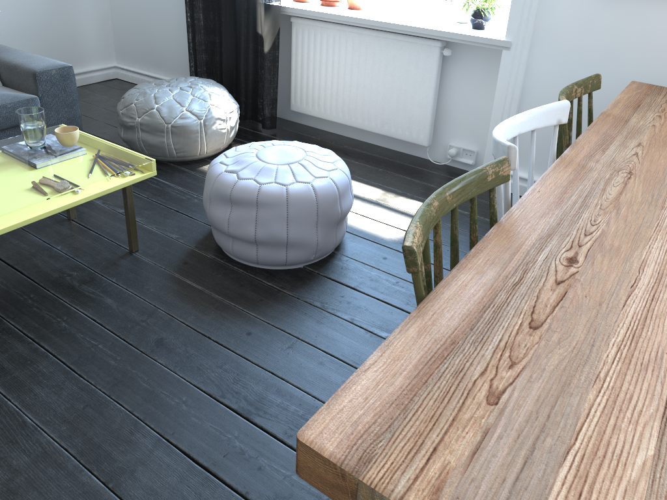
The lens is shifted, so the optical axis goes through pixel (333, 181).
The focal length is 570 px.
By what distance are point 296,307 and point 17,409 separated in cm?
89

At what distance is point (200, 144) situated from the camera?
310cm

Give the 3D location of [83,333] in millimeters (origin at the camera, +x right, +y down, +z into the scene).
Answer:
(-813, 491, 1862)

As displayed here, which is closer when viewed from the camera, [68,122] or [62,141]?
[62,141]

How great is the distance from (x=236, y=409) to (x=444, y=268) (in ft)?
3.44

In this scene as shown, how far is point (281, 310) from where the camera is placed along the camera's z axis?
2.01 m

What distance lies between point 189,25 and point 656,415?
3.62m

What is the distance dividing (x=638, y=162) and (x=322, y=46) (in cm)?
224

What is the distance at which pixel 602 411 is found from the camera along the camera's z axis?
0.72m

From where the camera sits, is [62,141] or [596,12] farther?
[596,12]

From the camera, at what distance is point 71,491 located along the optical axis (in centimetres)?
136

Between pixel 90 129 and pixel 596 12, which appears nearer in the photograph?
pixel 596 12

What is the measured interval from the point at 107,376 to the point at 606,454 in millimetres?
1448

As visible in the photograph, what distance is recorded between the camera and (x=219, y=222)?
2196mm

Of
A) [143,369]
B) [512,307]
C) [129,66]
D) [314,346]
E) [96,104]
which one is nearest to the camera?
[512,307]

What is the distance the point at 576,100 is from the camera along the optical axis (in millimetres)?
2680

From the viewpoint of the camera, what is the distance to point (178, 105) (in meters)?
3.03

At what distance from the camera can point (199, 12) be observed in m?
3.66

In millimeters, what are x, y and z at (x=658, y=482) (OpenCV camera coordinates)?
(358, 332, 632)

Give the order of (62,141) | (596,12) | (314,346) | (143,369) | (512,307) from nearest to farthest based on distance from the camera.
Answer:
(512,307), (143,369), (314,346), (62,141), (596,12)

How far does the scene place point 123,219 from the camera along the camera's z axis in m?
2.55

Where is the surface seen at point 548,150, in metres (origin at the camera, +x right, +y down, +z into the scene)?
(1.06, -0.16, 2.83)

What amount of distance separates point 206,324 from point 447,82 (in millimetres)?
1907
